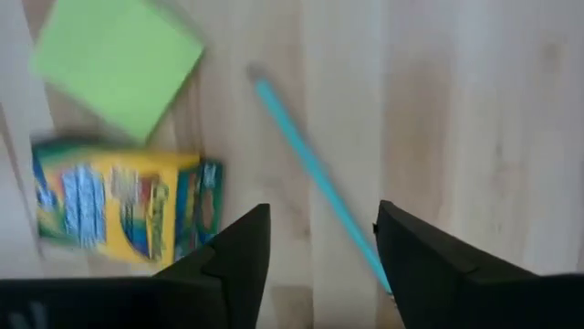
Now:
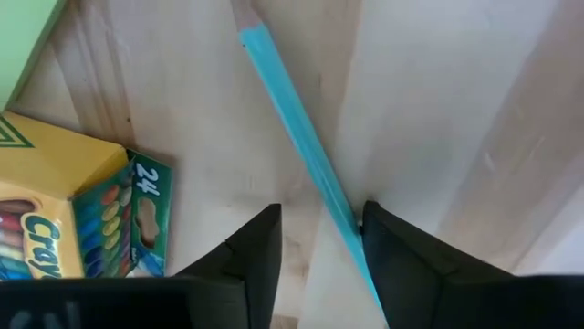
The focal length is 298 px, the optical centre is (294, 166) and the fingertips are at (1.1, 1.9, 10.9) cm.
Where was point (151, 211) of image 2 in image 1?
[210, 198]
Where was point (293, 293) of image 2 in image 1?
[302, 259]
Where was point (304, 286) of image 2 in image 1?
[310, 252]
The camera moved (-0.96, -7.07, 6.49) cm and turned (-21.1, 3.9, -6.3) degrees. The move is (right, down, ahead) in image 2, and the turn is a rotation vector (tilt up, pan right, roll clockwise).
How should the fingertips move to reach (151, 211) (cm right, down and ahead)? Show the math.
Same point in image 1: (210, 198)
Lens distortion: small
With the camera's turn undone = (210, 198) rotated by (21.1, -3.9, 6.3) degrees = (187, 75)
Parallax in y = 75 − 211 = -136 px
Pixels from centre = 75 − 166 = -91 px
Depth = (focal length × move down − pixels from centre × move ahead) / parallax = (298 × (-7.07) − (-91) × 6.49) / (-136) = (-2106.86 − (-590.59)) / (-136) = -1516.27 / (-136) = 11.1 cm
Right of the camera = (x − centre x) × depth / focal length = (151 − 294) × 11.1 / 298 = -5.3 cm
Down from the camera = (y − centre y) × depth / focal length = (211 − 166) × 11.1 / 298 = 1.7 cm
Offset = (right, down, depth) − fingertips = (-5.3, 1.7, 11.1) − (1.1, 1.9, 10.9) = (-6.4, -0.2, 0.2) cm
Between the fingers? no
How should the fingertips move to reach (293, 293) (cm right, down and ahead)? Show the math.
Same point in image 1: (302, 259)
Lens distortion: small
With the camera's turn undone = (302, 259) rotated by (21.1, -3.9, 6.3) degrees = (278, 146)
Parallax in y = 146 − 293 = -147 px
Pixels from centre = 146 − 166 = -20 px
Depth = (focal length × move down − pixels from centre × move ahead) / parallax = (298 × (-7.07) − (-20) × 6.49) / (-147) = (-2106.86 − (-129.8)) / (-147) = -1977.06 / (-147) = 13.4 cm
Right of the camera = (x − centre x) × depth / focal length = (293 − 294) × 13.4 / 298 = 0.0 cm
Down from the camera = (y − centre y) × depth / focal length = (293 − 166) × 13.4 / 298 = 5.7 cm
Offset = (right, down, depth) − fingertips = (0.0, 5.7, 13.4) − (1.1, 1.9, 10.9) = (-1.1, 3.8, 2.5) cm
Between the fingers? no
